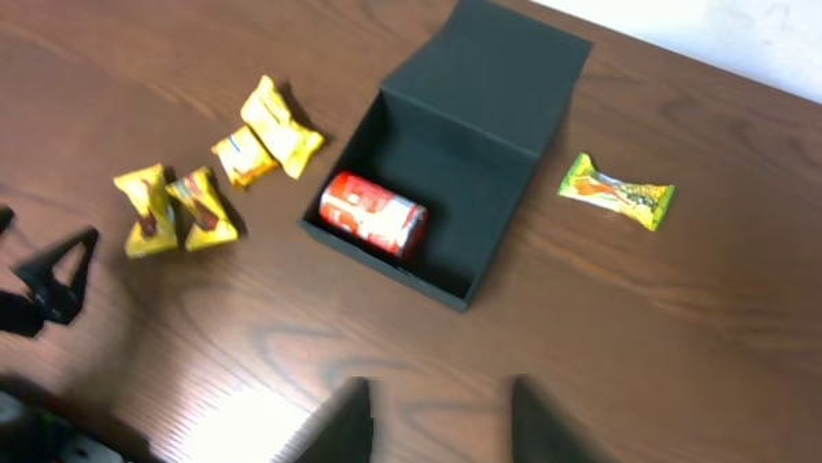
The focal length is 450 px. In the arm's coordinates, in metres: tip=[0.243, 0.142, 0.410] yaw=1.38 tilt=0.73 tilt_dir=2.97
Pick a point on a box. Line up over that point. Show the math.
Box: at (459, 124)
Where the gripper would land: (442, 389)
Gap right in the picture ~ 0.018 m
Gap up in the picture ~ 0.282 m
Picture right, in the arm's axes = (cos(yaw), sin(yaw)) = (cos(1.38), sin(1.38)) = (0.190, 0.982)
Picture up, in the arm's axes = (-sin(yaw), cos(yaw)) = (-0.982, 0.190)
Move = gap right * picture right + gap up * picture up = 0.018 * (0.190, 0.982) + 0.282 * (-0.982, 0.190) = (-0.274, 0.071) m
Target = tip + move = (0.243, 0.142) + (-0.274, 0.071) = (-0.031, 0.213) m
Distance to move = sqrt((-0.274)**2 + 0.071**2) = 0.283 m
Lined up before moving (within 0.02 m)? 0.283 >= 0.02, so no
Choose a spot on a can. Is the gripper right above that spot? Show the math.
Can: at (371, 212)
Where the gripper would land: (442, 389)
Gap right in the picture ~ -0.077 m
Gap up in the picture ~ 0.181 m
Picture right, in the arm's axes = (cos(yaw), sin(yaw)) = (cos(1.38), sin(1.38)) = (0.190, 0.982)
Picture up, in the arm's axes = (-sin(yaw), cos(yaw)) = (-0.982, 0.190)
Move = gap right * picture right + gap up * picture up = -0.077 * (0.190, 0.982) + 0.181 * (-0.982, 0.190) = (-0.192, -0.041) m
Target = tip + move = (0.243, 0.142) + (-0.192, -0.041) = (0.051, 0.101) m
Distance to move = sqrt((-0.192)**2 + (-0.041)**2) = 0.196 m
Lined up (within 0.02 m)? 0.196 >= 0.02, so no
